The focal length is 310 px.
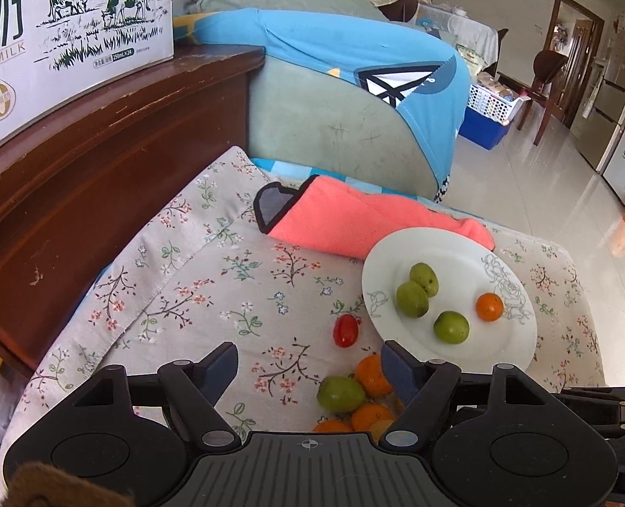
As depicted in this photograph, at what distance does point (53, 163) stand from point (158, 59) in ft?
0.659

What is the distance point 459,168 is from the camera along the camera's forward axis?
1.285m

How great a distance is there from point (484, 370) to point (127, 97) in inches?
15.17

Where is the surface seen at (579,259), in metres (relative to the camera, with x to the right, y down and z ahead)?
(1.096, 0.005, 0.946)

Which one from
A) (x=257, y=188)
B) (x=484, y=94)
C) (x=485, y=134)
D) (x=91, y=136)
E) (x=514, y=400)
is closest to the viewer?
(x=514, y=400)

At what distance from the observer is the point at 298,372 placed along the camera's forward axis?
235 millimetres

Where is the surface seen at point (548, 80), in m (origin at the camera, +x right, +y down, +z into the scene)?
(1.678, -1.276, 1.505)

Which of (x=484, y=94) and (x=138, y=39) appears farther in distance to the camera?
(x=484, y=94)

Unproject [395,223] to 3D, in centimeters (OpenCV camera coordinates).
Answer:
(9.6, -3.5, 35.7)

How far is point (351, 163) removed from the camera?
1.518ft

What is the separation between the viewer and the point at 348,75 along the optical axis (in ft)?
1.217

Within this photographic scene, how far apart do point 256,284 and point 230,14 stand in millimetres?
411

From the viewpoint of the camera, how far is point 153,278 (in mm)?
276

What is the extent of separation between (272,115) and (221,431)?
0.468 m

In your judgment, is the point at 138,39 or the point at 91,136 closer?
the point at 91,136

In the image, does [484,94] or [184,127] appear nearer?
[184,127]

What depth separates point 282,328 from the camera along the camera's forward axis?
0.859ft

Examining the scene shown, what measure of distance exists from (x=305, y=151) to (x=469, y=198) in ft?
2.914

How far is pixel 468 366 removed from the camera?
0.241m

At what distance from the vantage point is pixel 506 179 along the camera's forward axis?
1.295 meters

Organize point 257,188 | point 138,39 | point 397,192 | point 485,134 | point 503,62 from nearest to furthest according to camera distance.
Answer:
point 138,39
point 257,188
point 397,192
point 485,134
point 503,62

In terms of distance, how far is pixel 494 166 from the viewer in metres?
1.376

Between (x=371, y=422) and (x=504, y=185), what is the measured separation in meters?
1.416
